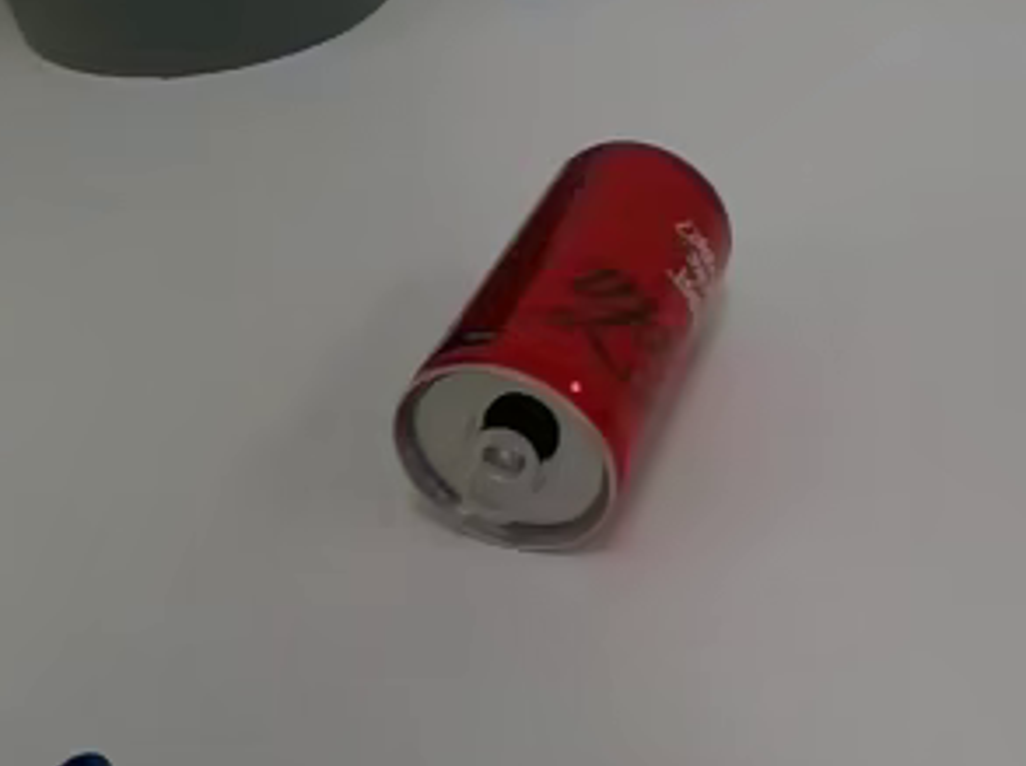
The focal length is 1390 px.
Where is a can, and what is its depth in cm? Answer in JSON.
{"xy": [572, 341], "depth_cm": 29.9}
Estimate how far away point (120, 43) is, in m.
0.516
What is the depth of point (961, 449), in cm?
33.7
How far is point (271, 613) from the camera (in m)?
0.304
